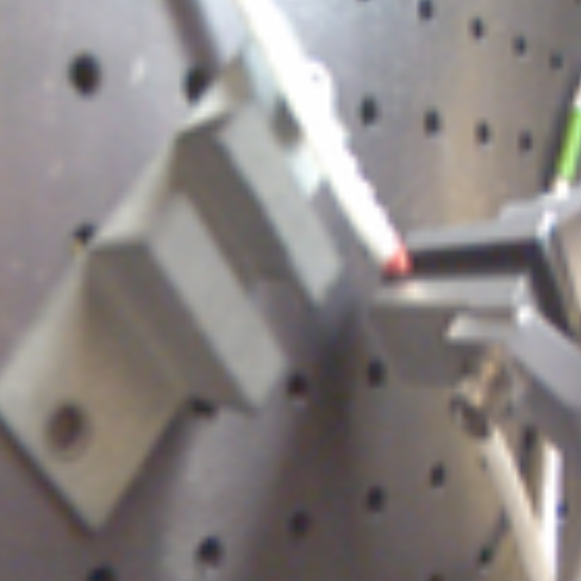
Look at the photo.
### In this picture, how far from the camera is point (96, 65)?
It's about 12 centimeters away.

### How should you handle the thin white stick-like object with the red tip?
Grip it gently, without bending it.

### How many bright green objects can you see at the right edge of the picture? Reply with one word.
One

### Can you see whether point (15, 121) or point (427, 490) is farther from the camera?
Farther: point (427, 490)

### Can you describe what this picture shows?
A blurry view of a metal panel dotted with holes, with a grey angular bracket on the left, a long white object with a red tip, and grey gripper-like parts on the right.

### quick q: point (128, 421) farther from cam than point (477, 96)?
No.

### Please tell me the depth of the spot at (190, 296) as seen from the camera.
Roughly 10 centimeters from the viewpoint.

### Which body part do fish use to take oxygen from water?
Fish use their gills to take oxygen from water.

